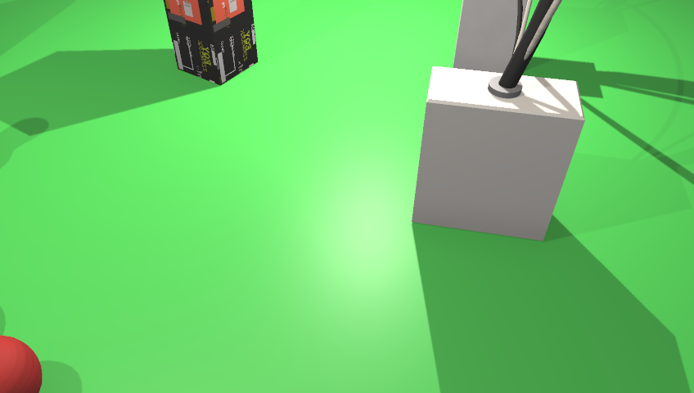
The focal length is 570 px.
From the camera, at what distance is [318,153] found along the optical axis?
60.7 cm

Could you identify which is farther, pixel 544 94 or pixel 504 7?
pixel 504 7

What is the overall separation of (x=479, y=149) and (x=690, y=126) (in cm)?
35.0

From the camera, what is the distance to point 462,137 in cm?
45.5

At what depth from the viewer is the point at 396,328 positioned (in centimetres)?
44.1

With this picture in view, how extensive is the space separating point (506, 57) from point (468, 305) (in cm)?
38.7

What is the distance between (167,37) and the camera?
2.639 feet

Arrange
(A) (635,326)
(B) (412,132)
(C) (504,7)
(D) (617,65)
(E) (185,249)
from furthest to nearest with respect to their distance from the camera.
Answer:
(D) (617,65)
(C) (504,7)
(B) (412,132)
(E) (185,249)
(A) (635,326)

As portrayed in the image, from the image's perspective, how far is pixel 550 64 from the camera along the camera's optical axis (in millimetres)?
759

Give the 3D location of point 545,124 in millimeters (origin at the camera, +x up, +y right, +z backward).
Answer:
(55, 152, -432)

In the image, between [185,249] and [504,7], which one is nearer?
[185,249]

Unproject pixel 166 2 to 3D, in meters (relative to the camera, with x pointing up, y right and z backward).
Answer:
(0.232, -0.215, -0.674)

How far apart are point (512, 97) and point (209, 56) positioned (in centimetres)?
39.5

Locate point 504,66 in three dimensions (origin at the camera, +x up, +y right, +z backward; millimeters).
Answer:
(167, 203, -728)

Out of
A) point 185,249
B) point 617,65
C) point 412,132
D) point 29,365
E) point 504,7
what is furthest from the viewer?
point 617,65

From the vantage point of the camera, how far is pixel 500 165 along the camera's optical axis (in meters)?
0.466

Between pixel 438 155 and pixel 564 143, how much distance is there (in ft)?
0.323

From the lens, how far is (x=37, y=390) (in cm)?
37.4

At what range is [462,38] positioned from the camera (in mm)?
714

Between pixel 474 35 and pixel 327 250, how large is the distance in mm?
370

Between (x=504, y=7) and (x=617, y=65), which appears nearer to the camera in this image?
(x=504, y=7)

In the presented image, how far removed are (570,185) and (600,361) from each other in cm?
20.5

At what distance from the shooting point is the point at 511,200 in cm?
48.7
